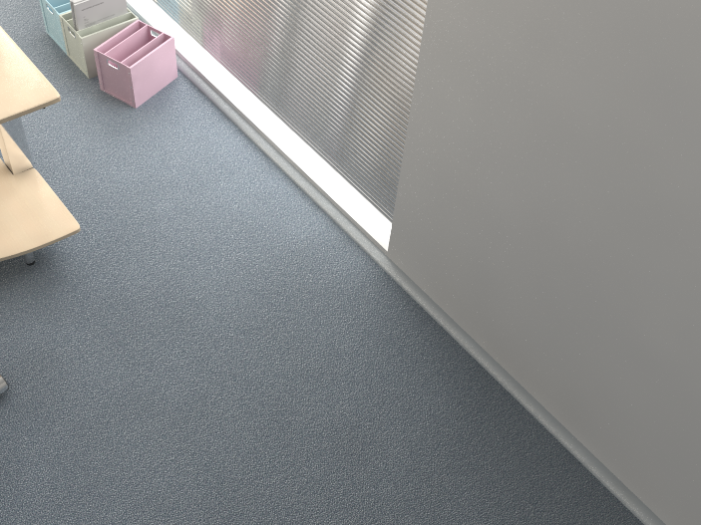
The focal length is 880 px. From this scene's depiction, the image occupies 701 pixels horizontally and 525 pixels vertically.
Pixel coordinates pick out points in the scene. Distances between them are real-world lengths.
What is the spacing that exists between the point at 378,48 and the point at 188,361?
1.09 meters

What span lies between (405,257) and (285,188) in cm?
56

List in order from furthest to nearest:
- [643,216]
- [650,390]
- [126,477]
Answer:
1. [126,477]
2. [650,390]
3. [643,216]

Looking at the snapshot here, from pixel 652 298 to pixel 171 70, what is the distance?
2156 mm

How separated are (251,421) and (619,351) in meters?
1.04

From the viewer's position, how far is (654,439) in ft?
7.51

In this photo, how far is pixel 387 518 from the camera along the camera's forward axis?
240cm

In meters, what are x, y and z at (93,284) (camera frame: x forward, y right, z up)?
(2.83, -0.83, -0.07)

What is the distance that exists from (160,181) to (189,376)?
0.83 m

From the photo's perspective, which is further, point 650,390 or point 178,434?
point 178,434

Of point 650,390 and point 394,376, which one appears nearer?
point 650,390

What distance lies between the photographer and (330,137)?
303cm

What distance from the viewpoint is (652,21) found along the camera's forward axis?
1702 millimetres

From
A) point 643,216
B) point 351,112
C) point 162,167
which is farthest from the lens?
point 162,167

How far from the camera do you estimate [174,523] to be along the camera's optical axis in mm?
2349

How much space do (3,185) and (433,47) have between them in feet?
4.99

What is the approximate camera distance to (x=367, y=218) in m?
3.03

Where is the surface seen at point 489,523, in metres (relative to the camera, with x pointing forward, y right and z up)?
(2.41, 0.37, -0.70)

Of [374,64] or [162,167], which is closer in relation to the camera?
[374,64]

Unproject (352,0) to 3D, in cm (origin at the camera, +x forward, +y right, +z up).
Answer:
(256, 1, 77)

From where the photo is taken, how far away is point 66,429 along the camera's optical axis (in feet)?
8.20

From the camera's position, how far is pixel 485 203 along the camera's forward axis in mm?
2393

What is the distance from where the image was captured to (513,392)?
2670mm
